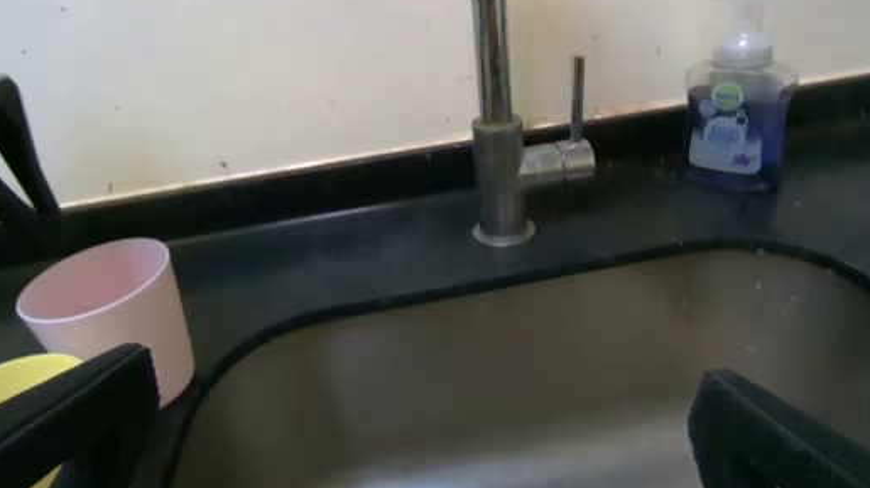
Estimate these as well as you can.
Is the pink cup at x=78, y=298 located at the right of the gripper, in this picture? no
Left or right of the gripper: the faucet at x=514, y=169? right
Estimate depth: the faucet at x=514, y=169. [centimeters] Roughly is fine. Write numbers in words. forty-two centimetres
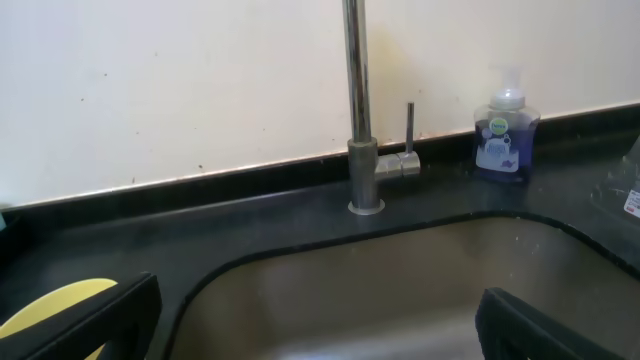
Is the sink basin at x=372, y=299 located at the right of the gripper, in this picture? yes
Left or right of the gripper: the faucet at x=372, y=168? right
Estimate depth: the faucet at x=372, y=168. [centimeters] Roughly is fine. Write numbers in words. forty-two centimetres
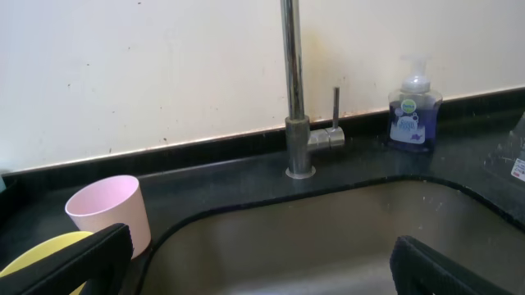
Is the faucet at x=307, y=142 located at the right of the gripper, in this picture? yes
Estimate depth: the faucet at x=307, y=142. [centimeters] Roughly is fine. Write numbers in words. forty-two centimetres
